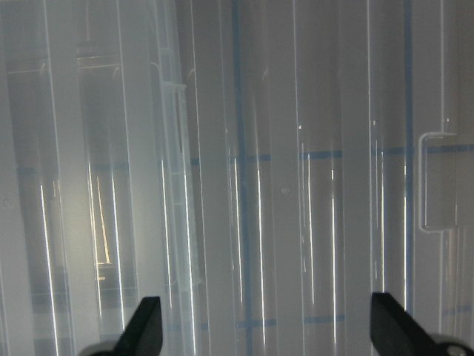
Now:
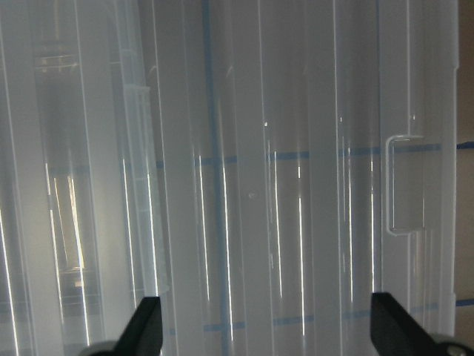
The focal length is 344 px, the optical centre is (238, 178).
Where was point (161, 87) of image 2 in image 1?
[198, 86]
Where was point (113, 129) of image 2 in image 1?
[152, 126]
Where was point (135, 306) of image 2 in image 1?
[170, 299]
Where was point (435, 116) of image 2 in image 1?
[468, 115]
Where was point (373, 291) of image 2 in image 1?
[405, 289]
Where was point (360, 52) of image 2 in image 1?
[393, 51]
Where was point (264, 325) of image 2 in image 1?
[295, 322]
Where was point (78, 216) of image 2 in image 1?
[116, 211]
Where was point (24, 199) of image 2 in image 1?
[66, 193]
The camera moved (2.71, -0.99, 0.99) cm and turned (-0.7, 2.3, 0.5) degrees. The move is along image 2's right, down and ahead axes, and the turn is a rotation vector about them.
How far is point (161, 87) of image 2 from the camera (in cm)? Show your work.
In image 1: (198, 86)
Lens distortion: small
Without the rotation = (198, 86) rotated by (0.7, -2.3, -0.5) degrees = (183, 81)
Shift in x = 183 − 161 = 22 px
Pixels from centre = 183 − 238 = -55 px
Depth = (focal length × move right − pixels from centre × move ahead) / shift = (344 × 2.71 − (-55) × 0.99) / 22 = (932.24 − (-54.45)) / 22 = 986.69 / 22 = 44.8 cm
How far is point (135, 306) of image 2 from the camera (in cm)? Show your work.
In image 1: (170, 299)
Lens distortion: small
Without the rotation = (170, 299) rotated by (0.7, -2.3, -0.5) degrees = (157, 296)
Shift in x = 157 − 135 = 22 px
Pixels from centre = 157 − 238 = -81 px
Depth = (focal length × move right − pixels from centre × move ahead) / shift = (344 × 2.71 − (-81) × 0.99) / 22 = (932.24 − (-80.19)) / 22 = 1012.43 / 22 = 46.0 cm
